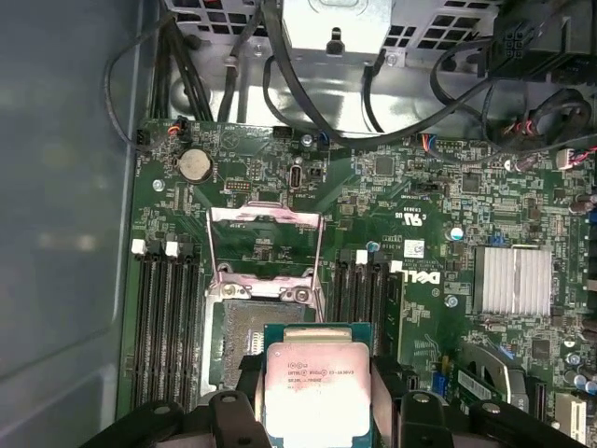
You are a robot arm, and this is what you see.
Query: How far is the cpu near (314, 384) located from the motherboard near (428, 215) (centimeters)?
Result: 14.6
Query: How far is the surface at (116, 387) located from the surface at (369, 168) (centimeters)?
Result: 21.8
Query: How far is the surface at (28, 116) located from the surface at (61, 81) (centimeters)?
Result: 2.9
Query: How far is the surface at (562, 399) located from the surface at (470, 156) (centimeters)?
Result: 16.8
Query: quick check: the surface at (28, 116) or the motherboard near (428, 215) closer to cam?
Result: surface at (28, 116)
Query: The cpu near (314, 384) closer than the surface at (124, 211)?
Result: yep
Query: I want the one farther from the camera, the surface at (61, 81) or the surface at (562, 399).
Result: surface at (562, 399)
